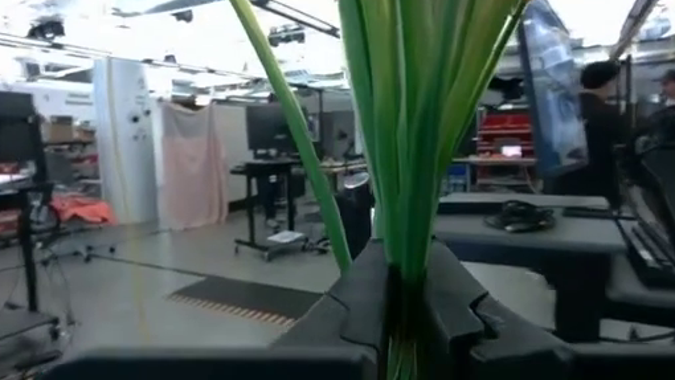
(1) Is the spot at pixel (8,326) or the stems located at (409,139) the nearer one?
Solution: The stems located at (409,139)
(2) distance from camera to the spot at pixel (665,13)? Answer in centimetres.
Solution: 386 centimeters
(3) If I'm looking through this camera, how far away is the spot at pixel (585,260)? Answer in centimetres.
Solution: 75 centimeters
